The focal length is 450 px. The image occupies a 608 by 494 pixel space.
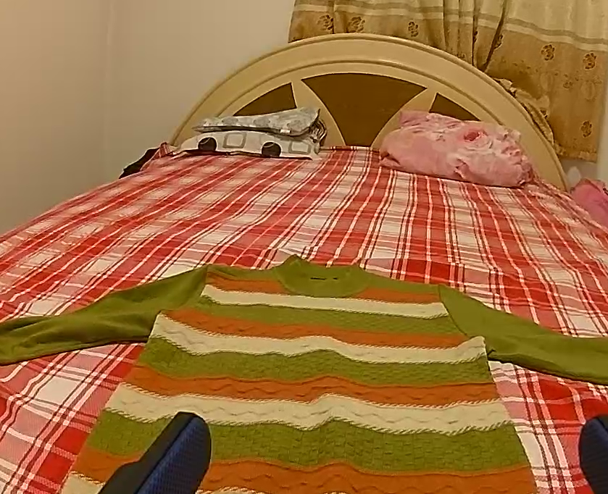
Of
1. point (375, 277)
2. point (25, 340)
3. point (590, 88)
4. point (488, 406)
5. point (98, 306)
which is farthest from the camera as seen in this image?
point (590, 88)

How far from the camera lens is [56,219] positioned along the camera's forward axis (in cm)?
100.0

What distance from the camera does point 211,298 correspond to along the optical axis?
61.3 cm

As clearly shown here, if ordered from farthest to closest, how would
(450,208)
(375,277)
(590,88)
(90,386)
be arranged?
(590,88)
(450,208)
(375,277)
(90,386)

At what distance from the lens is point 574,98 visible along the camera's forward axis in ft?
5.455

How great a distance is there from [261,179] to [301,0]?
1073mm

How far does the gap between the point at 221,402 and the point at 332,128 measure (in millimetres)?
1728

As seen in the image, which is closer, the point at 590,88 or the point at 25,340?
the point at 25,340

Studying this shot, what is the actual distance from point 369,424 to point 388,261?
1.377ft

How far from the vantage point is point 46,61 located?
1.742 metres

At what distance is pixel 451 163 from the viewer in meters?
1.484

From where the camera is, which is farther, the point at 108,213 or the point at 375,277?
the point at 108,213

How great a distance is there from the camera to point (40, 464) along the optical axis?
1.044 feet

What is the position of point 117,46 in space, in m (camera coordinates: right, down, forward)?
(-1.079, -1.113, 2.152)

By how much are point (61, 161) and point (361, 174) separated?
1.560m

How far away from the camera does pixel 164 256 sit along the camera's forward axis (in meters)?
0.771

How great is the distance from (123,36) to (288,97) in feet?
3.505

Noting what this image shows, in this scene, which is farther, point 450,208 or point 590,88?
point 590,88

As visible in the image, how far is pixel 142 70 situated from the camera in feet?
7.091

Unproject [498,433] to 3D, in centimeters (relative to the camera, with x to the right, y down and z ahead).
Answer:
(17.0, 16.6, 34.4)

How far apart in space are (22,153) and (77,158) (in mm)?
425

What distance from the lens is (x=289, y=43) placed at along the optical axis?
1.935 meters

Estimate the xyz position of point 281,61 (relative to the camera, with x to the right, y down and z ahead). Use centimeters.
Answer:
(-13.3, -85.9, 195.2)
